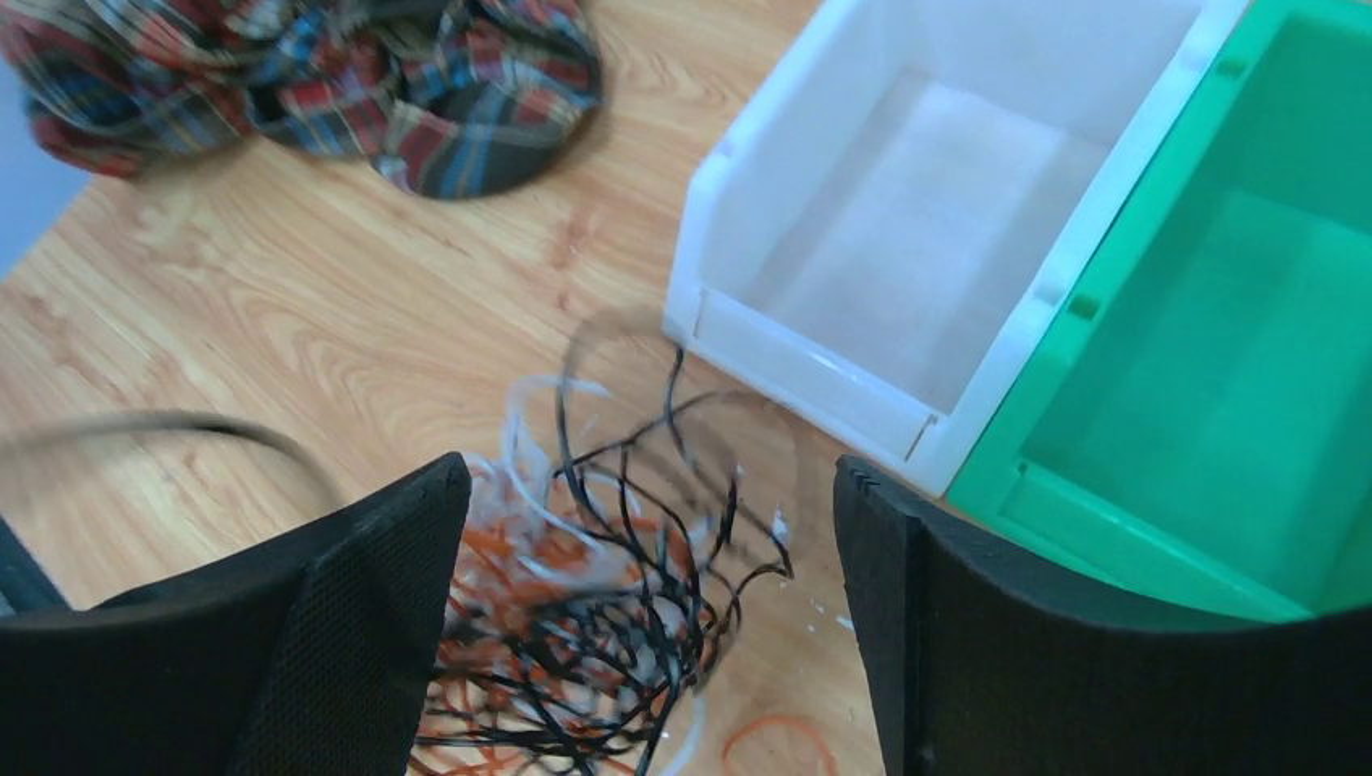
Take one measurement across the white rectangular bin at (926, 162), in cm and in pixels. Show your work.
Physical size ≈ 12.0 cm
Edges: (782, 59), (1091, 251)
Size in pixels = √((1091 - 782)² + (251 - 59)²) = 364 px
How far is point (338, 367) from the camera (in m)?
0.344
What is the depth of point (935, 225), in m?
0.291
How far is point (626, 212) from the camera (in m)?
0.333
